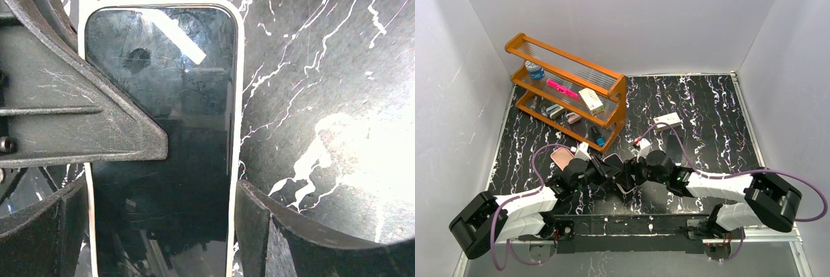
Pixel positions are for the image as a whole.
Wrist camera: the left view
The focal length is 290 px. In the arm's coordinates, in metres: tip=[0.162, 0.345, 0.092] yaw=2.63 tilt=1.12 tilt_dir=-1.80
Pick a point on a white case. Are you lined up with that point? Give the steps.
White case: pixel (239, 123)
Going straight down, the gripper lands at: (161, 186)
Gap right in the picture ≈ 0.043 m
Gap up in the picture ≈ 0.027 m
Picture right, in the arm's axes = (cos(yaw), sin(yaw)) = (cos(2.63), sin(2.63)) = (-0.872, 0.490)
Picture up, in the arm's axes = (-sin(yaw), cos(yaw)) = (-0.490, -0.872)
Move = gap right * picture right + gap up * picture up = 0.043 * (-0.872, 0.490) + 0.027 * (-0.490, -0.872) = (-0.051, -0.002) m
New position = tip + move = (0.162, 0.345) + (-0.051, -0.002) = (0.111, 0.343) m
Distance to move = sqrt((-0.051)^2 + (-0.002)^2) = 0.051 m
Lined up (within 0.02 m)? 0.051 >= 0.02, so no
